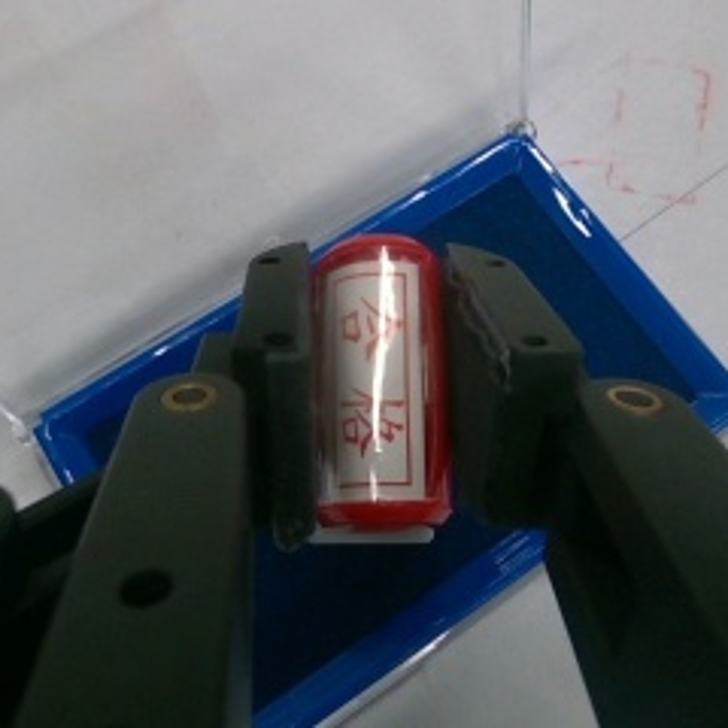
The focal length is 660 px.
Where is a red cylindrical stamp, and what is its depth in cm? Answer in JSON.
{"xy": [380, 389], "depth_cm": 10.2}
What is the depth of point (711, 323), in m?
0.161
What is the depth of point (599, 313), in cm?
14.6
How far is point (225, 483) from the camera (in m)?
0.066
